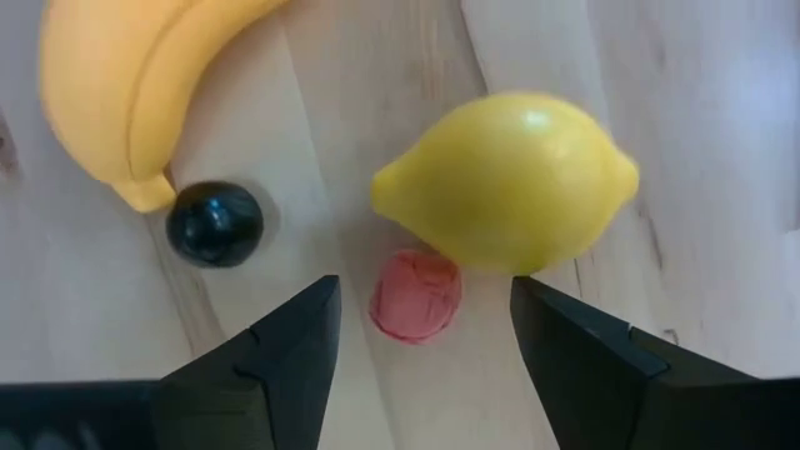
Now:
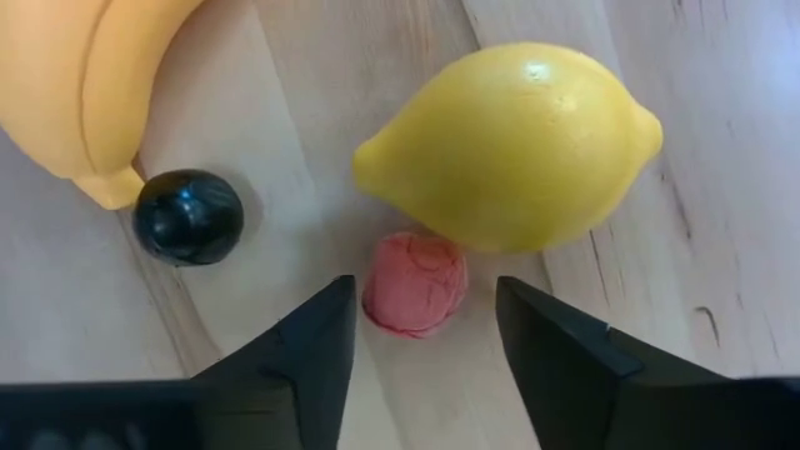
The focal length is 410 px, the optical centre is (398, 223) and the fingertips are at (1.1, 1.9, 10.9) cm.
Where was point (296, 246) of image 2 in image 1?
[310, 254]
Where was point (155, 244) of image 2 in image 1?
[186, 247]
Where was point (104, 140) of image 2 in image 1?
[144, 151]
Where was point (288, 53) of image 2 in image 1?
[313, 82]
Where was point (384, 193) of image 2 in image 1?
[397, 215]
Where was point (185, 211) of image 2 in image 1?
[214, 219]
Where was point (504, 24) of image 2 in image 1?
[508, 68]
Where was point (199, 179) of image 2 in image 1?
[226, 190]
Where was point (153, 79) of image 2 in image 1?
[189, 98]
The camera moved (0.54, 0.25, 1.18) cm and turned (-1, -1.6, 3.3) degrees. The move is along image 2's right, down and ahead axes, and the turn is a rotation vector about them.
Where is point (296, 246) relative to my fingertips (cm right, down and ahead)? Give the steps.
In image 1: (310, 254)
Lens distortion: small
With the camera's turn undone = (310, 254) rotated by (1, 1.6, -3.3) degrees = (324, 251)
Shift in x = 324 - 296 = 28 px
Pixels from centre = 324 - 398 = -74 px
Depth = (focal length * move right - pixels from centre * move ahead) / shift = (410 * 0.54 - (-74) * 1.18) / 28 = (221.4 - (-87.32)) / 28 = 308.72 / 28 = 11.0 cm
Right of the camera = (x - centre x) * depth / focal length = (296 - 398) * 11.0 / 410 = -2.7 cm
Down from the camera = (y - centre y) * depth / focal length = (246 - 223) * 11.0 / 410 = 0.6 cm
From the fingertips = (right, down, depth) - fingertips = (-2.7, 0.6, 11.0) - (1.1, 1.9, 10.9) = (-3.8, -1.3, 0.1) cm
Between the fingers? maybe
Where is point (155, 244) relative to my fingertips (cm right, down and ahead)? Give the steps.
In image 1: (186, 247)
Lens distortion: small
With the camera's turn undone = (186, 247) rotated by (1, 1.6, -3.3) degrees = (202, 251)
Shift in x = 202 - 155 = 47 px
Pixels from centre = 202 - 398 = -196 px
Depth = (focal length * move right - pixels from centre * move ahead) / shift = (410 * 0.54 - (-196) * 1.18) / 47 = (221.4 - (-231.28)) / 47 = 452.68 / 47 = 9.6 cm
Right of the camera = (x - centre x) * depth / focal length = (155 - 398) * 9.6 / 410 = -5.7 cm
Down from the camera = (y - centre y) * depth / focal length = (244 - 223) * 9.6 / 410 = 0.5 cm
From the fingertips = (right, down, depth) - fingertips = (-5.7, 0.5, 9.6) - (1.1, 1.9, 10.9) = (-6.8, -1.4, -1.3) cm
Between the fingers? no
